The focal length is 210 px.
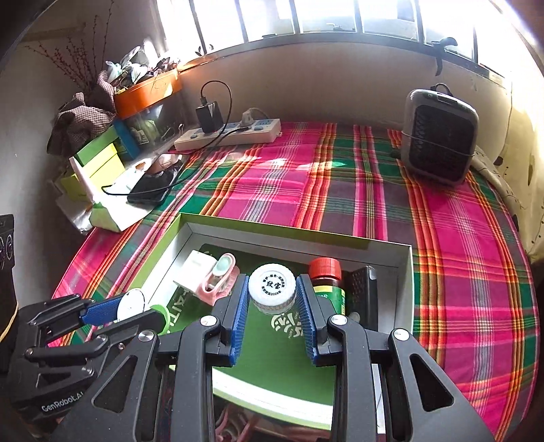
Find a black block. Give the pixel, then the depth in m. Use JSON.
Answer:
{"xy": [364, 292], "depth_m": 0.139}

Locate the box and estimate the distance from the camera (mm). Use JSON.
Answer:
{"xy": [292, 235], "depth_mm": 188}

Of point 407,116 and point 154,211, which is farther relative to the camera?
point 154,211

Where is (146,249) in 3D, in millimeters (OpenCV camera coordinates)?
(-171, 29, 251)

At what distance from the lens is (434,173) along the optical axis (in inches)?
9.03

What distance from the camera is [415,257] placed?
176 mm

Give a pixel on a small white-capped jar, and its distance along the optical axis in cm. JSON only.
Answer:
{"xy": [272, 287], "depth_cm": 11.3}

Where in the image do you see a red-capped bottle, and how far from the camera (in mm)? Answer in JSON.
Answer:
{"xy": [326, 272], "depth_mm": 153}

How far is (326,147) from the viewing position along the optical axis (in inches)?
13.44

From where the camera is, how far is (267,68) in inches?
15.79

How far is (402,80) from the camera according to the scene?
0.956 feet

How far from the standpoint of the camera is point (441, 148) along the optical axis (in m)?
0.201

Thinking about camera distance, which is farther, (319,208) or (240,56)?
(240,56)

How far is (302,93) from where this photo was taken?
41.8 centimetres

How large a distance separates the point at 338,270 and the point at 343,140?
29.3 cm

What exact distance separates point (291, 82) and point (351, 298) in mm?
477

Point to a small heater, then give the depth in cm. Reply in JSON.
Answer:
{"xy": [439, 136], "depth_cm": 19.3}

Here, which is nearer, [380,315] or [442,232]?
[380,315]

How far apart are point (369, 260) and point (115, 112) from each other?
0.655 meters

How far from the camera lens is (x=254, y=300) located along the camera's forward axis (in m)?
0.113

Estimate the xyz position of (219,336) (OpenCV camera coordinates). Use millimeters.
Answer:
(-21, 44, 75)

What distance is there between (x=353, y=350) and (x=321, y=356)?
0.012 m
